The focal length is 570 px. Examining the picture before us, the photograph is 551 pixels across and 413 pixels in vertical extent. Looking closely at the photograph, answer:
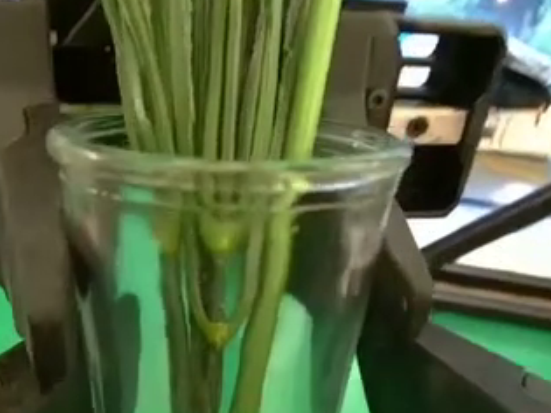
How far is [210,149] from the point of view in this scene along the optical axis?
0.078 m

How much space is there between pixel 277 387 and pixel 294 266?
0.057 feet

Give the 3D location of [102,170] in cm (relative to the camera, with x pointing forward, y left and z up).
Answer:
(7.1, 2.2, 0.5)

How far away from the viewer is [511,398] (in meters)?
0.069

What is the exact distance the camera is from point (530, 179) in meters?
2.742

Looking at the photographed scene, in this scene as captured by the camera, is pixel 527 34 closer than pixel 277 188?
No

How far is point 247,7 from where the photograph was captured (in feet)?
0.254

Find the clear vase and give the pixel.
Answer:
(216, 340)

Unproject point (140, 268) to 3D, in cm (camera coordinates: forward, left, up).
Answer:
(7.2, 1.8, -0.8)

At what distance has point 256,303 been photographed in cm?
7.3

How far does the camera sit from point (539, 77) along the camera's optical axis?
289.2 centimetres

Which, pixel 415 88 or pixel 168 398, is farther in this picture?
pixel 415 88

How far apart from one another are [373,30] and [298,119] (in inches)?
2.14

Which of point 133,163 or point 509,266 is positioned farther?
point 509,266

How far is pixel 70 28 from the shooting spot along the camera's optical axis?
11.7 cm

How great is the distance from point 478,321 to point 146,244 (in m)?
0.582

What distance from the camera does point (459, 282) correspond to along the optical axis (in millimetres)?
633
